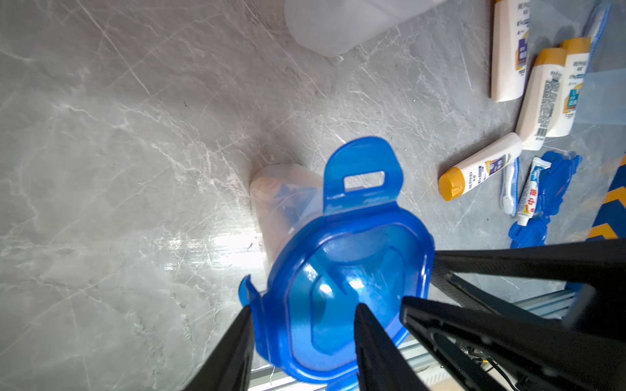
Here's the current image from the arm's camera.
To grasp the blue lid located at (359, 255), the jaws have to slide right.
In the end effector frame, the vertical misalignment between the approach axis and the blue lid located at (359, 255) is 1.1 inches up.
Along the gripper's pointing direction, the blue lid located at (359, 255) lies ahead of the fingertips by 0.2 inches.
